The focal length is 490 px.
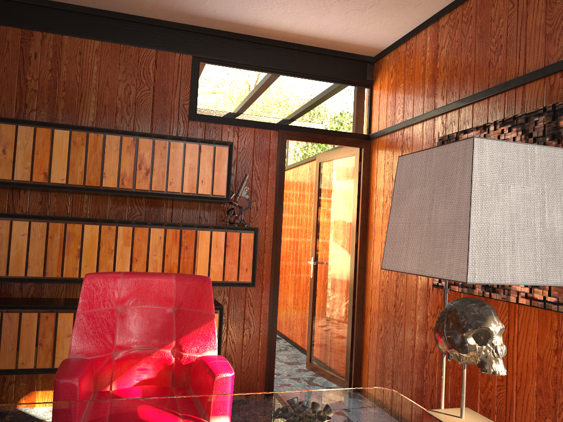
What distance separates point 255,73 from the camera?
3542 millimetres

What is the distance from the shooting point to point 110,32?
10.6 ft

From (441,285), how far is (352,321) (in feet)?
3.89

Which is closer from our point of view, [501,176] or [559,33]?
[501,176]

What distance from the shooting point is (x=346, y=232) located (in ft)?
12.8

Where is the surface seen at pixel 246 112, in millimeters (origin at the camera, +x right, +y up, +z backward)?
(-255, 711, -3512)

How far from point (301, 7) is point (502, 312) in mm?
2102

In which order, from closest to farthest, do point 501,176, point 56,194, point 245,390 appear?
point 501,176
point 56,194
point 245,390

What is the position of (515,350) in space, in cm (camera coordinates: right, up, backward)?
(108, -64, -225)

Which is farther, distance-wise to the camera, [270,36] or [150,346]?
[270,36]

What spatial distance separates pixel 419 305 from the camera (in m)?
3.00

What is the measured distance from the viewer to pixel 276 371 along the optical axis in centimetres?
414

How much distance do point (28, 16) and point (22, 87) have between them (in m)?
0.46

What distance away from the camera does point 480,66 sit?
2607 mm

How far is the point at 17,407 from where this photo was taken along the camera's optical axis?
4.52ft

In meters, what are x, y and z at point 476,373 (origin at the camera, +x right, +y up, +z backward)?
(1.00, -0.83, -2.48)

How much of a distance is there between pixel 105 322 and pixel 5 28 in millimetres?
2117

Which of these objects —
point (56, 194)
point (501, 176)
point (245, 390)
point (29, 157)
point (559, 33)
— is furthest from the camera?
point (245, 390)

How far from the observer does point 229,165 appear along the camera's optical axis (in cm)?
314

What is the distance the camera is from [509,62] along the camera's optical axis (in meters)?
2.41

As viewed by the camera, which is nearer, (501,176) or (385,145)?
(501,176)

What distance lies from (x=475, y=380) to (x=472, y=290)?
467mm

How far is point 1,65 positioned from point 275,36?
1.79 meters
